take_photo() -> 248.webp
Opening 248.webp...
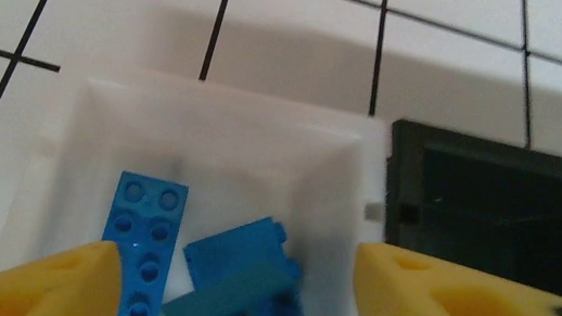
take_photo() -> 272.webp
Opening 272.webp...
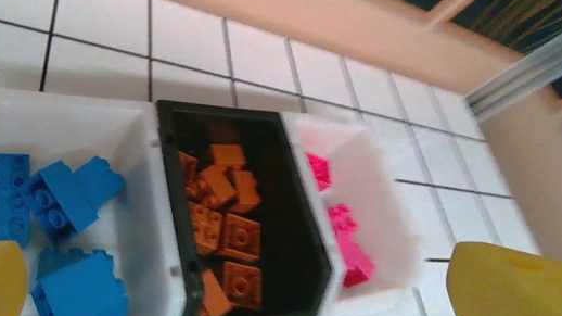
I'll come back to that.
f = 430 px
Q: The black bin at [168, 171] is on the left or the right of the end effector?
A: left
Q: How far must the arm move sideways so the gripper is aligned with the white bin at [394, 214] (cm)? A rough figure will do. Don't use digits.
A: right: fifteen centimetres
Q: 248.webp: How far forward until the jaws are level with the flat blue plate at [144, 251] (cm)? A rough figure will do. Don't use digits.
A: seven centimetres
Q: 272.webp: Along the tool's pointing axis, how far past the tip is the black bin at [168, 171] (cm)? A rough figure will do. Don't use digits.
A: seventeen centimetres
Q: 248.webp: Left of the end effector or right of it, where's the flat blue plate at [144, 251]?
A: left
